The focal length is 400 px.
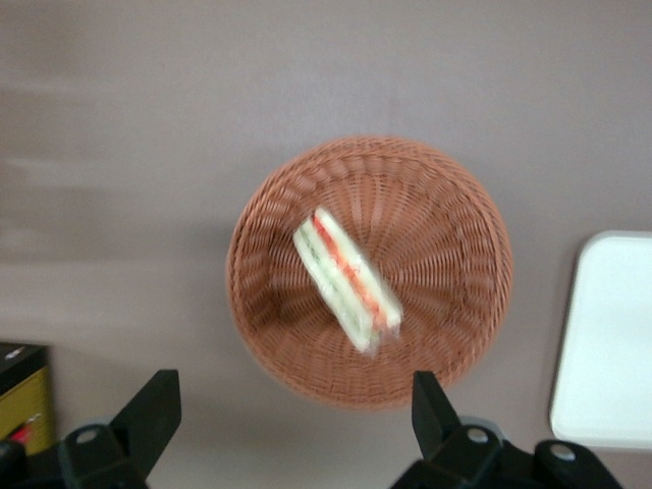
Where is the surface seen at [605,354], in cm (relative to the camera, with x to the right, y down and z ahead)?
(33.6, 12.6, 47.7)

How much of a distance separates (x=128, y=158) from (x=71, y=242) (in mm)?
124

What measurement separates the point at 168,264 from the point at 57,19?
0.28 meters

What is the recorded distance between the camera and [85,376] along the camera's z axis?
1.629 ft

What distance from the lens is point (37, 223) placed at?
0.46 m

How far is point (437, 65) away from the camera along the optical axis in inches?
16.37

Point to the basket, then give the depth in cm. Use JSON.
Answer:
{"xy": [448, 233], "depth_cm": 43.6}

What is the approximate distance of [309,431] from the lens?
50.7cm

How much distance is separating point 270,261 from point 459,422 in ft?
1.15

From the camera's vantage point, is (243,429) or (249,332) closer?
(249,332)

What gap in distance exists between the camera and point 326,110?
427 millimetres

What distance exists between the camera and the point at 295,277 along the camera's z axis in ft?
1.48

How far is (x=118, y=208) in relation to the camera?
0.45 meters

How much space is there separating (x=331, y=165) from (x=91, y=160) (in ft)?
0.90

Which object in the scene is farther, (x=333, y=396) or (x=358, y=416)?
(x=358, y=416)

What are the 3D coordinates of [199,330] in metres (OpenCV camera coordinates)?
(-0.158, 0.099, 0.481)

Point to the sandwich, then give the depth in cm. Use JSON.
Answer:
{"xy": [346, 281], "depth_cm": 36.8}

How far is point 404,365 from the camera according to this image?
0.46 meters

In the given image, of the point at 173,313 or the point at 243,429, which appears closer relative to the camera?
the point at 173,313
